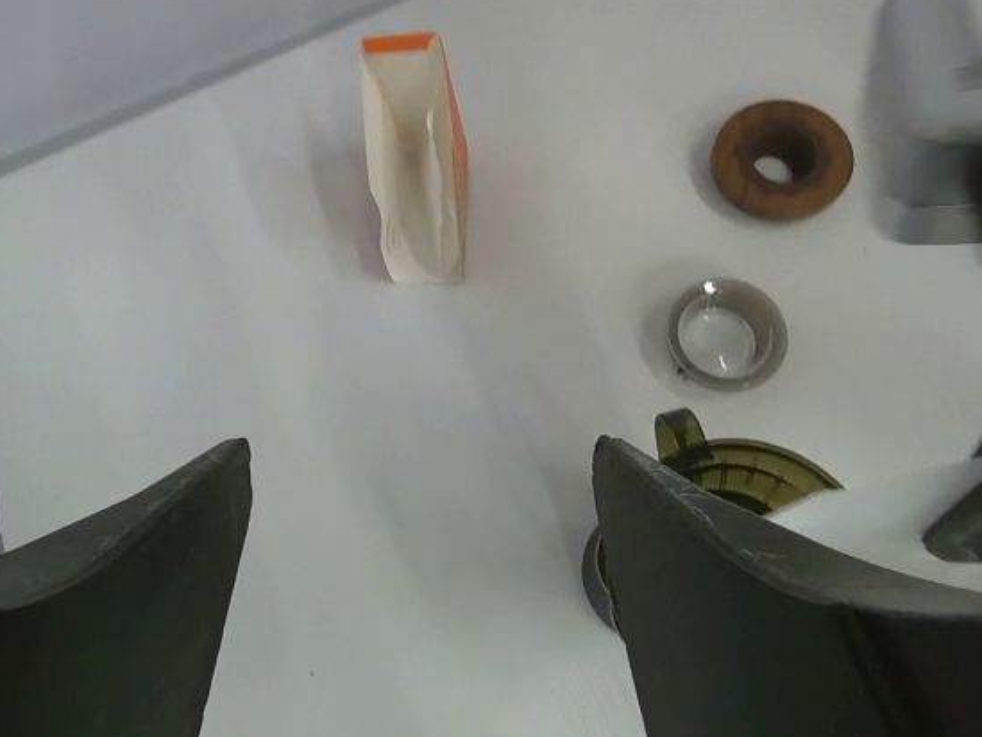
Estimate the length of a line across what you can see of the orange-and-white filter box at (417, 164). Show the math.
Real size ≈ 17.6 cm
Endpoints: (406, 35), (427, 283)
Apparent size = √((427 − 406)² + (283 − 35)²) = 249 px
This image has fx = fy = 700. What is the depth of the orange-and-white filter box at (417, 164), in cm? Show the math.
Distance from the camera = focal length × real size / apparent size = 700 × 17.6 / 249 = 49.5 cm
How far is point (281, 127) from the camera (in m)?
0.607
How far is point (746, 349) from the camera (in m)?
0.499
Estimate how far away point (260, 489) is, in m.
0.516
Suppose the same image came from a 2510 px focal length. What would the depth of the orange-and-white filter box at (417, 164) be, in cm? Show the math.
Distance from the camera = focal length × real size / apparent size = 2510 × 17.6 / 249 = 177.4 cm
